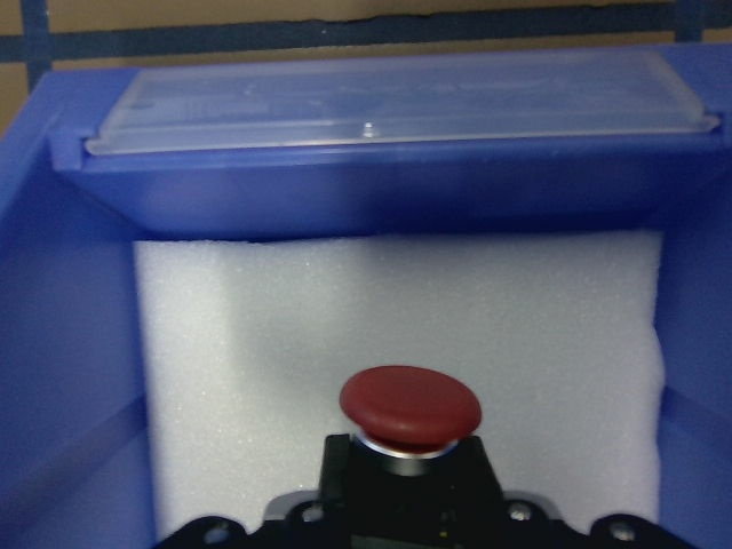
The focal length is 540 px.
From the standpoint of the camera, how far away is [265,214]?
170mm

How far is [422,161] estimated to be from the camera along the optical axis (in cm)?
14.0

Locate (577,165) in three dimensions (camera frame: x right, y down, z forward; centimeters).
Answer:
(5.4, -2.9, 14.3)

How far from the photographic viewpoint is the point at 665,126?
137 millimetres

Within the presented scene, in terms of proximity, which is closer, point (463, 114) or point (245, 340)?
point (463, 114)

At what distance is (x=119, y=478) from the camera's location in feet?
0.570

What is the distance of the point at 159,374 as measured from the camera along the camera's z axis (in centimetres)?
18.8

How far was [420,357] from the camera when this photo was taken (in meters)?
0.186

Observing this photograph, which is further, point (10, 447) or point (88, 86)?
point (88, 86)

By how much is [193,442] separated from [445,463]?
0.331ft

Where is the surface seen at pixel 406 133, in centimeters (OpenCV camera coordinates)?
(0.8, -3.7, 14.0)

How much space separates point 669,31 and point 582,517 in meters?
0.179

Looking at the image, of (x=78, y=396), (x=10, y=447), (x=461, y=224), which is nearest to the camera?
(x=10, y=447)

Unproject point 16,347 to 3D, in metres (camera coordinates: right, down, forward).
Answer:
(-0.087, 0.018, 0.129)

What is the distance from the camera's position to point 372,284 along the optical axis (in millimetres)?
183

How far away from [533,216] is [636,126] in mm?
42

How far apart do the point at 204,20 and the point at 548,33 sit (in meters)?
0.126

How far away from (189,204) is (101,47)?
0.087m

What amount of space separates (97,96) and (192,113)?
0.029m

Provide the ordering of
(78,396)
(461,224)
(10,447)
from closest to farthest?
1. (10,447)
2. (78,396)
3. (461,224)

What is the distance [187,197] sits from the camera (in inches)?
6.18

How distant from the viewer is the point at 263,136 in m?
0.141

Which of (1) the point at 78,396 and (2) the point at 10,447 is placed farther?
(1) the point at 78,396
